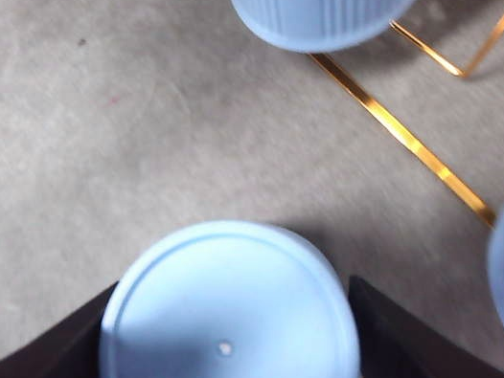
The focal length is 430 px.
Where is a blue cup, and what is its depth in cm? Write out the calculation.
Pixel: (300, 6)
Edges: (234, 7), (408, 7)
Apparent size = 408 − 234 = 174 px
Actual size ≈ 6.3 cm
Depth = focal length × actual size / apparent size = 430 × 6.3 / 174 = 15.6 cm
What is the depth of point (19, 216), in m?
0.229
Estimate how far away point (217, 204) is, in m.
0.211
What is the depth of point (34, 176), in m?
0.232
